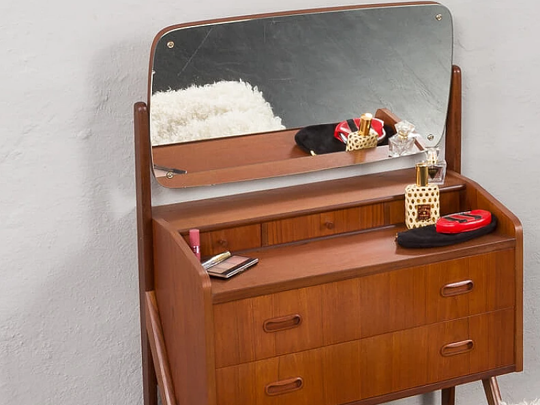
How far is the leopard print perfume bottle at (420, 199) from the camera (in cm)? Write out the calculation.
Endpoints: (421, 162), (422, 227)
Actual size ≈ 15.8 cm
Apparent size = √((422 − 421)² + (227 − 162)²) = 65 px
Focal length ≈ 1150 px
Depth = focal length × actual size / apparent size = 1150 × 15.8 / 65 = 279.5 cm
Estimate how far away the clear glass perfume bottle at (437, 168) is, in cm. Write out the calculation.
Endpoints: (435, 147), (435, 184)
Actual size ≈ 9.2 cm
Apparent size = 184 − 147 = 37 px
Depth = focal length × actual size / apparent size = 1150 × 9.2 / 37 = 285.9 cm
